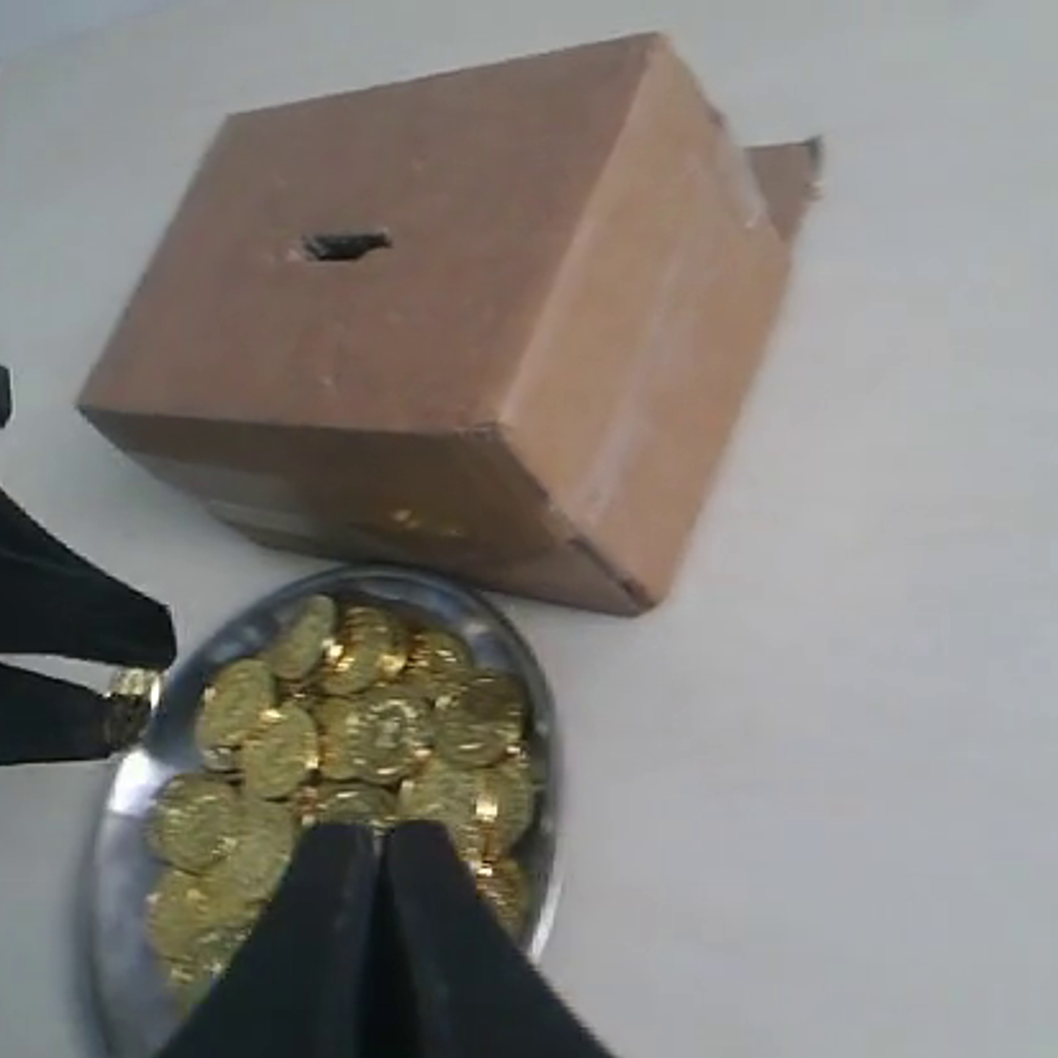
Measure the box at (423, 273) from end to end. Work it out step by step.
Actual size ≈ 21.5 cm
Edges: (194, 182), (741, 401)
Size in pixels = √((741 - 194)² + (401 - 182)²) = 589 px
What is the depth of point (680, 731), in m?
0.37
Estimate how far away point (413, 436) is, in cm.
34.1
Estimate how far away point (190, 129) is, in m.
0.75
